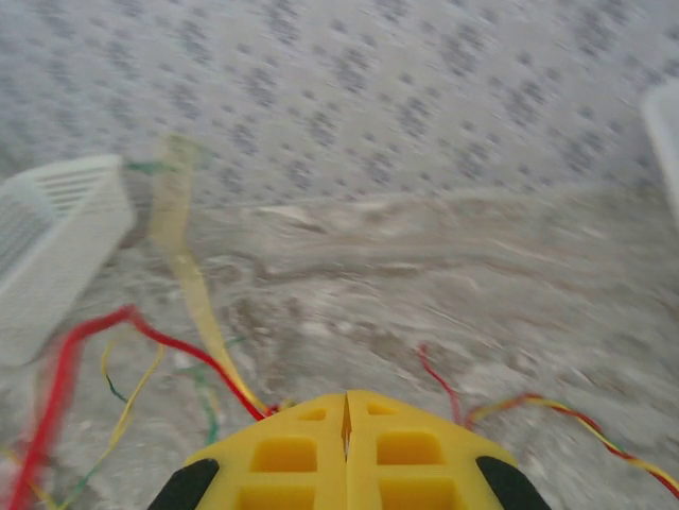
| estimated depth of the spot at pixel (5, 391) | 50.2 cm |
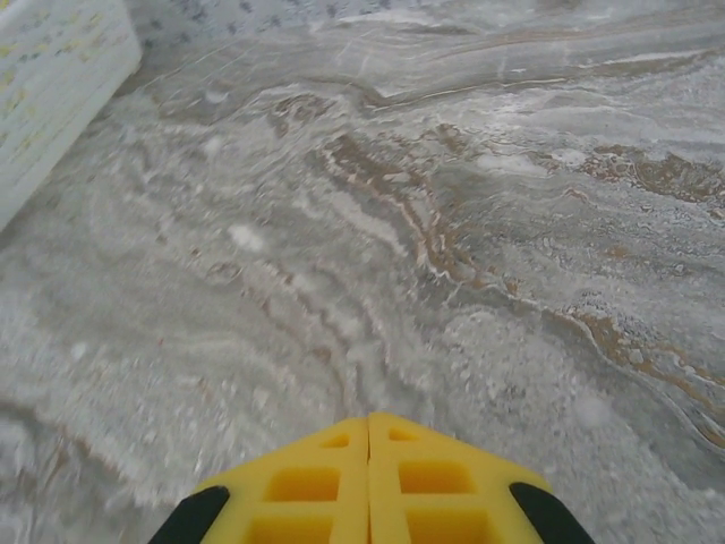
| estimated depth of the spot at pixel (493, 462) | 7.1 cm |
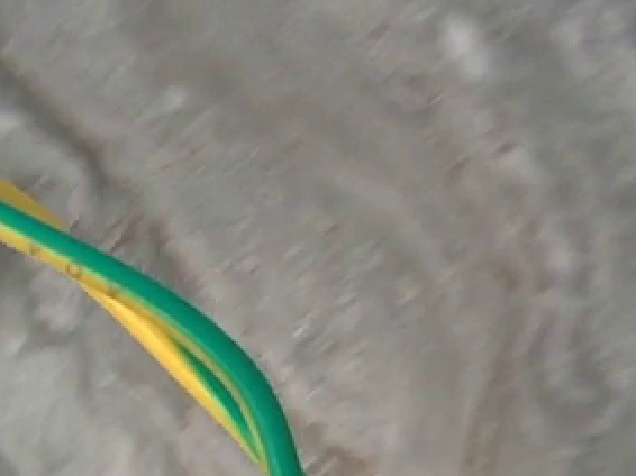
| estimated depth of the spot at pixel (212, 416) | 28.5 cm |
